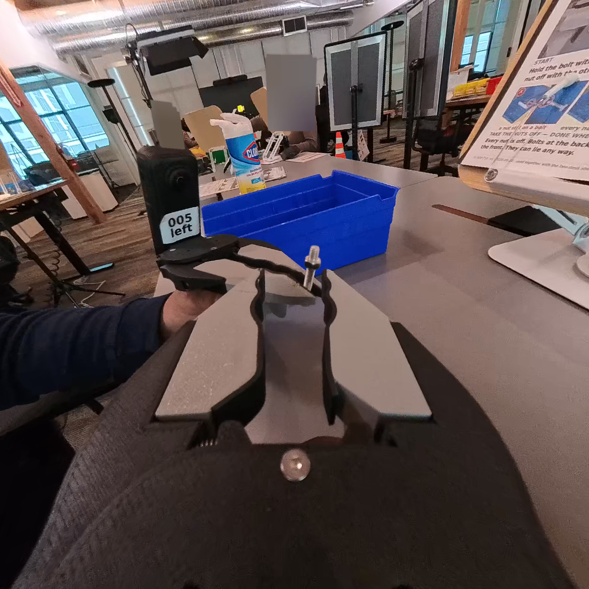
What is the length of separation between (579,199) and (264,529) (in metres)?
0.31

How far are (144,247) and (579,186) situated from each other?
3521mm

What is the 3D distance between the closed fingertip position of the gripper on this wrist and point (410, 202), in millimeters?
530

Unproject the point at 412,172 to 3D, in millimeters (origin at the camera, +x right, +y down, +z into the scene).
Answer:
(362, -375, 758)

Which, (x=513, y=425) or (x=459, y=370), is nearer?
(x=513, y=425)

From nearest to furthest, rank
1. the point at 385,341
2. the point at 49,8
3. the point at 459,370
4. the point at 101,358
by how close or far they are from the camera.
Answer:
the point at 385,341 → the point at 459,370 → the point at 101,358 → the point at 49,8

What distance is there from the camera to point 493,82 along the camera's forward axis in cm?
214.0

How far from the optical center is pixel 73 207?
4.88m

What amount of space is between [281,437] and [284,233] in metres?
0.23

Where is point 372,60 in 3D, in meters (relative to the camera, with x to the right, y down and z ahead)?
(0.324, -0.968, 1.023)

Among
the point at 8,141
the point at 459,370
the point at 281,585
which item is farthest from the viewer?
the point at 8,141

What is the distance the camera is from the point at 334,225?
0.34 metres

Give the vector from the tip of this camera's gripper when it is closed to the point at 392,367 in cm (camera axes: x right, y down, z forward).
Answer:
(3.0, 3.7, -7.7)

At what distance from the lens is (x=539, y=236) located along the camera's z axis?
1.189ft

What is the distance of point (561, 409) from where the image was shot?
186 mm

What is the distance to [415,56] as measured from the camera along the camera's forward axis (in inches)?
33.76

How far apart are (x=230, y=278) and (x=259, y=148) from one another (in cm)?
202.1

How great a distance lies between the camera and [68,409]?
370 millimetres

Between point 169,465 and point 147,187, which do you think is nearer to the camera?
point 169,465

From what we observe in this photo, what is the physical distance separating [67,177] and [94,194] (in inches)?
38.26

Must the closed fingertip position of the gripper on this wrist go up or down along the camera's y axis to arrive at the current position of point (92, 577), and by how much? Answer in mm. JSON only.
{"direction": "down", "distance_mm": 56}

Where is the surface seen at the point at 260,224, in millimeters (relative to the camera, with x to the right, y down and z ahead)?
(-71, -145, 514)

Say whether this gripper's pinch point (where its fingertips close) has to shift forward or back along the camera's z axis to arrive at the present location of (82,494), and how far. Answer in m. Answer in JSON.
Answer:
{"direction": "back", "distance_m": 0.104}

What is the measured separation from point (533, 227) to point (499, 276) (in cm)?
16.5

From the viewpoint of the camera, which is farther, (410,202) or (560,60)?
(410,202)

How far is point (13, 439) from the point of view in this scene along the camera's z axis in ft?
1.16

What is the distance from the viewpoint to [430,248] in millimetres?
397
